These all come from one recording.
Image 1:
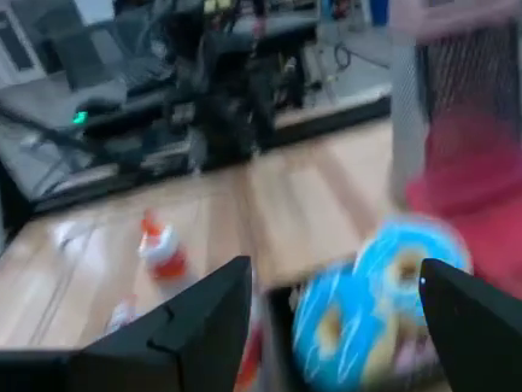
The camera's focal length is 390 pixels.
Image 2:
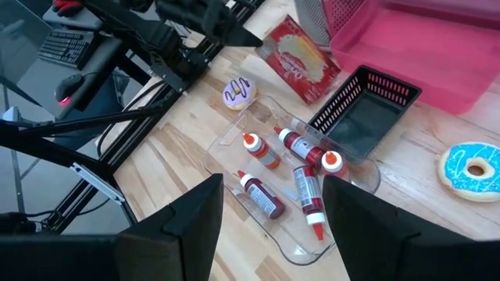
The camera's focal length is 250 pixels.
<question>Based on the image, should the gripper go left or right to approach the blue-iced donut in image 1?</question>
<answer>right</answer>
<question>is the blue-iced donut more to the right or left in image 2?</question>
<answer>right</answer>
